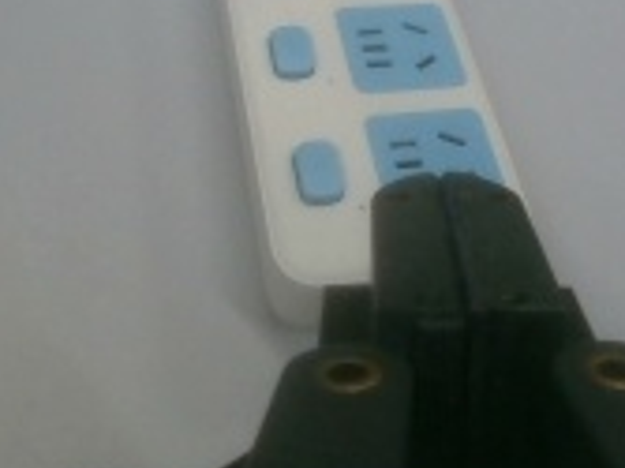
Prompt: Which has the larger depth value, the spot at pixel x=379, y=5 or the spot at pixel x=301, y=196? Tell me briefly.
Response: It's the spot at pixel x=379, y=5.

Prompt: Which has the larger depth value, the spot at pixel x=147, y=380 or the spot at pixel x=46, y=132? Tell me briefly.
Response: It's the spot at pixel x=46, y=132.

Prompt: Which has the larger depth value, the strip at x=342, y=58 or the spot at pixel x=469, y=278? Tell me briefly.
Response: It's the strip at x=342, y=58.

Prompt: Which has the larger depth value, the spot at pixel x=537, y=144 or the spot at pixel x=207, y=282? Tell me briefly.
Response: It's the spot at pixel x=537, y=144.

